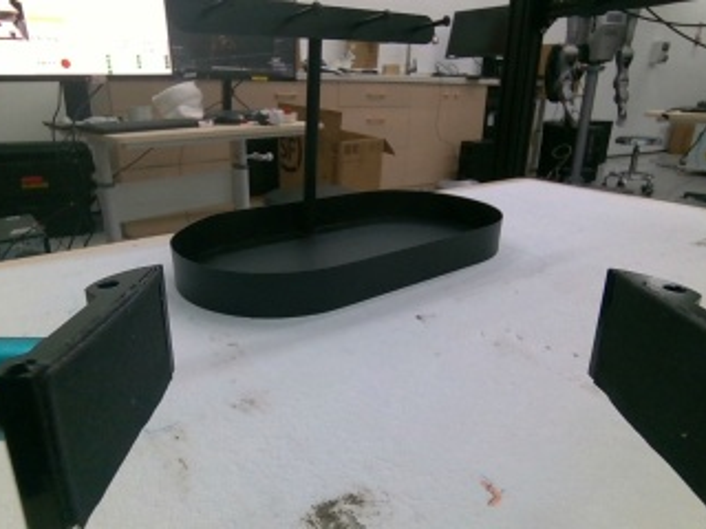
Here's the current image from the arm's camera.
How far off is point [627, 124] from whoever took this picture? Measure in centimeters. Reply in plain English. Point [627, 124] lies at roughly 410.5cm from the camera.
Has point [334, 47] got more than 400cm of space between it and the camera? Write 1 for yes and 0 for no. 0
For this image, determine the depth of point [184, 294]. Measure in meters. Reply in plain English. From the lens, point [184, 294] is about 0.310m away.
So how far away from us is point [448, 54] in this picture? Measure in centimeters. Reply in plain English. Measured from the camera, point [448, 54] is 307.1cm away.
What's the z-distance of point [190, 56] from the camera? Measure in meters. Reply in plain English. The depth of point [190, 56] is 1.732m.
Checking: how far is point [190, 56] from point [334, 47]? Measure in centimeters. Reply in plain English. As the crow flies, point [190, 56] to point [334, 47] is 137.0cm.
